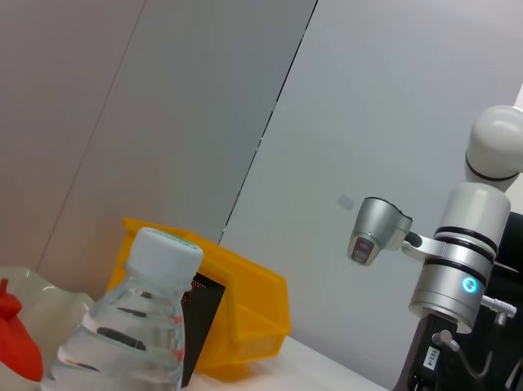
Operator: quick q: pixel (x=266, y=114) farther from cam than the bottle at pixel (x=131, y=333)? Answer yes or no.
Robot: Yes
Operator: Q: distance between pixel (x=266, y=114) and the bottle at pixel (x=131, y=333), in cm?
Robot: 76.2 centimeters
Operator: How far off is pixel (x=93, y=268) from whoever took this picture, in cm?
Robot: 68.1 centimeters
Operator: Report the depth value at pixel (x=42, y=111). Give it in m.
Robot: 0.531 meters
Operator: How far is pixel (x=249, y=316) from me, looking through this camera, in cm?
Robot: 66.0 centimeters
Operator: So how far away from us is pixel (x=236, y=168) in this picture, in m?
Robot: 0.922 meters
